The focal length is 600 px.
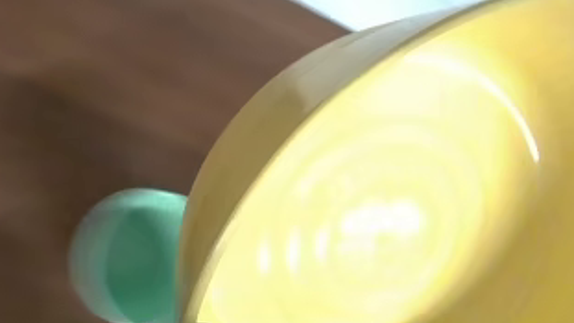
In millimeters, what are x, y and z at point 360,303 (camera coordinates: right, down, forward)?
(18, 37, 161)

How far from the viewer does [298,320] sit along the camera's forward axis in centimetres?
15.4

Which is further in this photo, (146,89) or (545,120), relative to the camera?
(146,89)

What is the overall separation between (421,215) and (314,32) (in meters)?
0.36

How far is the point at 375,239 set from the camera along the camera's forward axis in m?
0.16

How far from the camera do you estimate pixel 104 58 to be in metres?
0.41

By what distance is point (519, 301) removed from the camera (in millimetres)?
168

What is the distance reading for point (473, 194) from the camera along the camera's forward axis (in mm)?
163

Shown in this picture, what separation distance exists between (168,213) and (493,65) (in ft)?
0.78

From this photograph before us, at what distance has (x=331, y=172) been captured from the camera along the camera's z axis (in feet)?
0.48

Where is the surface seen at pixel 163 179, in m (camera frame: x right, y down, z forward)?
(-0.090, 0.013, 0.425)

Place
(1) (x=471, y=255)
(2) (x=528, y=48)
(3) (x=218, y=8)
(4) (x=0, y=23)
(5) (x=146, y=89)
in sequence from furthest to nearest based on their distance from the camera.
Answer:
(3) (x=218, y=8) → (5) (x=146, y=89) → (4) (x=0, y=23) → (1) (x=471, y=255) → (2) (x=528, y=48)

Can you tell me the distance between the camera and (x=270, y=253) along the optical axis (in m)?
0.14

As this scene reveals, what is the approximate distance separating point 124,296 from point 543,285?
0.23m

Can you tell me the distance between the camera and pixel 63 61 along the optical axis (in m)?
0.40

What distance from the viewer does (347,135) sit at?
143mm

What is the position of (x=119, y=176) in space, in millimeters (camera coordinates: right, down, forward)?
(-118, 10, 409)

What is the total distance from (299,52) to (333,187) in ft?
1.18

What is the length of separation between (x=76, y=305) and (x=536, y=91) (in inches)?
12.83

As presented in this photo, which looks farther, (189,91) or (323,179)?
(189,91)

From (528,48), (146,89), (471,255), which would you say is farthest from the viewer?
(146,89)

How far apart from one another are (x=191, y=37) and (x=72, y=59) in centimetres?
9.3

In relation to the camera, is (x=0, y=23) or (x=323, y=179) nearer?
(x=323, y=179)
